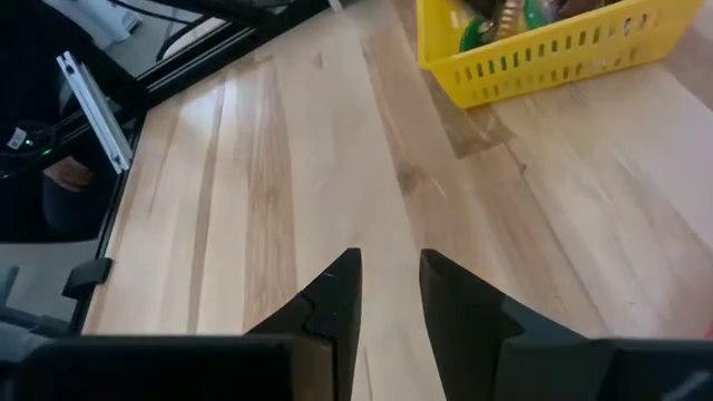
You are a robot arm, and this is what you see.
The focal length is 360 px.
<question>For this image, determine the depth of the point at (370,379).</question>
<answer>I'd say 0.201 m.</answer>
<question>Would the point at (173,138) be farther from the viewpoint than the point at (397,96)?</question>
<answer>yes</answer>
<question>Is the point at (142,121) in front of the point at (314,69), as seen from the camera?</question>
<answer>no</answer>
<question>If you measured straight from the point at (173,138) to the point at (183,101) with a ruler, what would you get?</question>
<answer>Around 0.070 m, point to point.</answer>
<question>Any idea how far the point at (298,38) is from the point at (314,69)?</question>
<answer>Roughly 0.079 m.</answer>
<question>What depth does the camera see the point at (183,101) at?</question>
<answer>It's about 0.479 m away.</answer>
